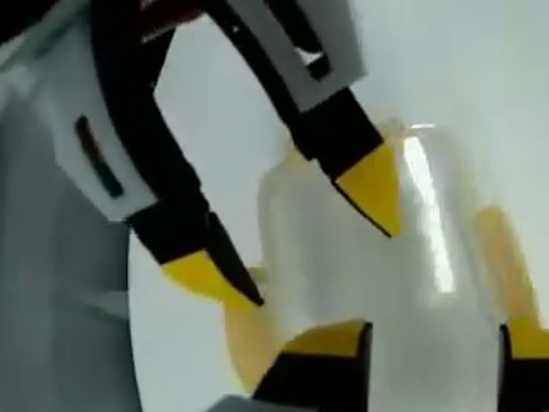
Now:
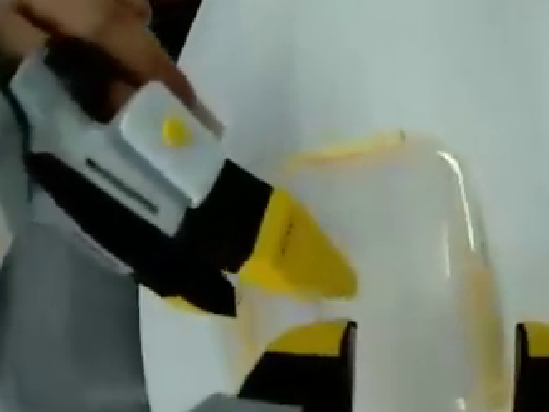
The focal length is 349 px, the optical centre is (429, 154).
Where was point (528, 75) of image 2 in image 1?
[501, 79]
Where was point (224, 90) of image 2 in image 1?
[209, 109]
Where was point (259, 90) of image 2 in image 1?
[246, 107]
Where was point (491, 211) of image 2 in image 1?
[482, 199]
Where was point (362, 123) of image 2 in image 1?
hidden
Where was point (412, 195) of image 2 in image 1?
[406, 191]
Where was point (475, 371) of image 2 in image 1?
[486, 349]
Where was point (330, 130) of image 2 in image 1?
hidden
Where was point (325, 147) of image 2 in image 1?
hidden
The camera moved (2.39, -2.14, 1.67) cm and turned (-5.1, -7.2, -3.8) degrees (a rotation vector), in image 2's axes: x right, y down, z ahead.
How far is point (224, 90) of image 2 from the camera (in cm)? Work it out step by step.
Same point in image 1: (209, 109)
Lens distortion: too large to triangulate
Depth ~ 28.4 cm
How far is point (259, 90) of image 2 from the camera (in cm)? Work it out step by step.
Same point in image 1: (246, 107)
Lens distortion: too large to triangulate
Depth ~ 27.3 cm
